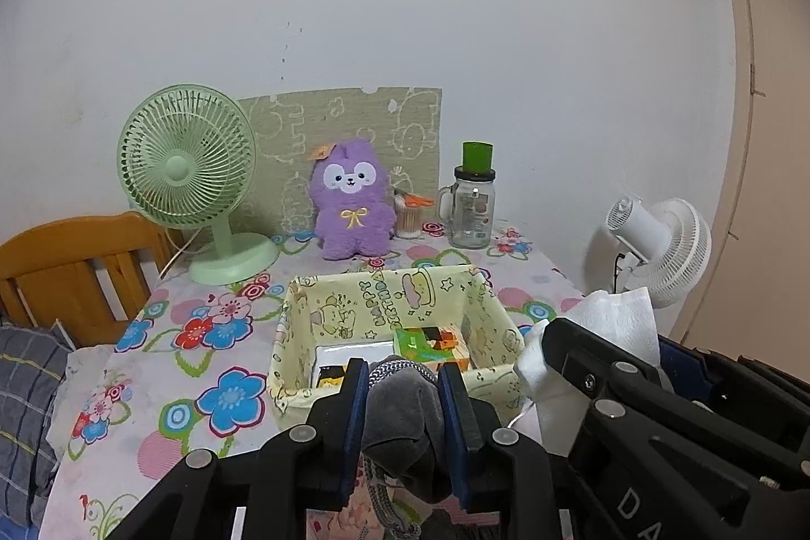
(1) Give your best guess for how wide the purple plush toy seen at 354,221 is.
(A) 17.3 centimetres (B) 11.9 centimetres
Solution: B
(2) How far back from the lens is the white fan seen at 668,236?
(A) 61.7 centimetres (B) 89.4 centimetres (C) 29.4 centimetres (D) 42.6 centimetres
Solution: A
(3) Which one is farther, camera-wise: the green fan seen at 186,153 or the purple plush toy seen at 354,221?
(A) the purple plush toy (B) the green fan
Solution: A
